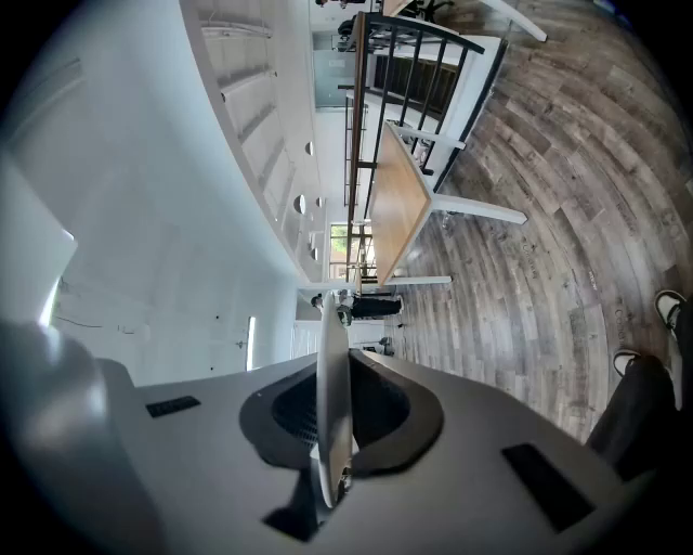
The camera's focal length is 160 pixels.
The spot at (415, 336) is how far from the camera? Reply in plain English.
Roughly 217 centimetres from the viewpoint.

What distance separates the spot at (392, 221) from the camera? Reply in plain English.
Roughly 101 centimetres from the viewpoint.

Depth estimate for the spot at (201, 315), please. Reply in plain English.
241 centimetres from the camera.

